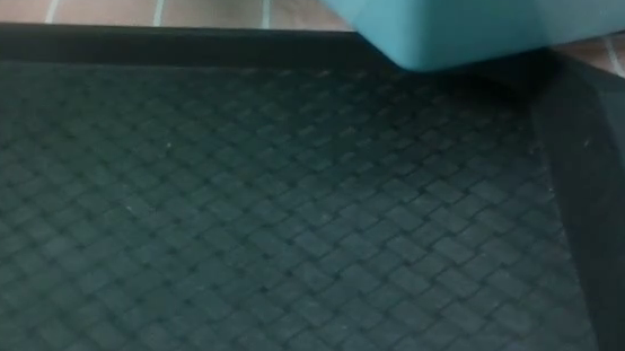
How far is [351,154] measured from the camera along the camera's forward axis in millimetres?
355

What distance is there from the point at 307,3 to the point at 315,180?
0.379 feet

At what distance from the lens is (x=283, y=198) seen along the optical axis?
0.337 metres

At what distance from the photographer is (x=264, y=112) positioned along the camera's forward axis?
373 millimetres

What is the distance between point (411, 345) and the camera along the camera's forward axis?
0.289 meters

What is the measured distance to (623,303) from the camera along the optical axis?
29.0cm

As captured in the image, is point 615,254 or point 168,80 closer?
point 615,254

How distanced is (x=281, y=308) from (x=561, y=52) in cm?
18.1

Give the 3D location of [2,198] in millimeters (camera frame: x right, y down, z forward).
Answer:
(-103, 8, 337)

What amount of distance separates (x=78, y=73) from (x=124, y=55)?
20 millimetres

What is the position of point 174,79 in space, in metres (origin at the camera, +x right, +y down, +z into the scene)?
(-0.053, -0.037, 0.390)

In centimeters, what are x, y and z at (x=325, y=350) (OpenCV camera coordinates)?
(0.4, 4.9, 28.7)

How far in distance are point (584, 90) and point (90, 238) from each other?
0.581 ft

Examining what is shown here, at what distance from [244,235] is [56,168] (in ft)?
0.242

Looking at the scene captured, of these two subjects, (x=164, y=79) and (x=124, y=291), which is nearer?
(x=124, y=291)

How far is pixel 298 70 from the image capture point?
395 mm

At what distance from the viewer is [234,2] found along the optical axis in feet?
1.421

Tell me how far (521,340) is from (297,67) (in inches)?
6.03

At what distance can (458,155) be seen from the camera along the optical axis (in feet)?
1.162

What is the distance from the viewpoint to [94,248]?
0.319 meters
